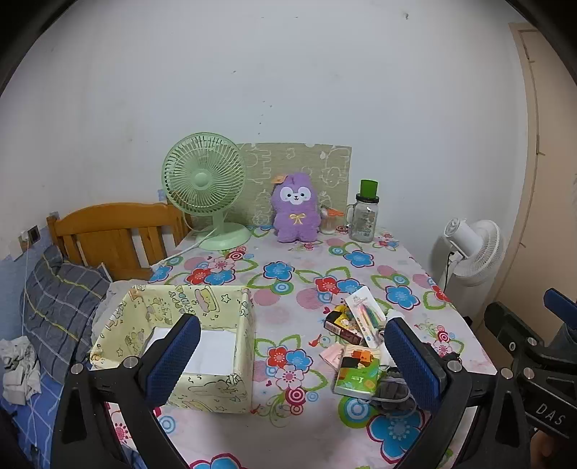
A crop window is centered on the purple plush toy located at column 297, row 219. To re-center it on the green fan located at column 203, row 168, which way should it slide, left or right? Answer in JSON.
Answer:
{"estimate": "left"}
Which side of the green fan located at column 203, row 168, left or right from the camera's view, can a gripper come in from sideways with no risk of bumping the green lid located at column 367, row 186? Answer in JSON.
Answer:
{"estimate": "left"}
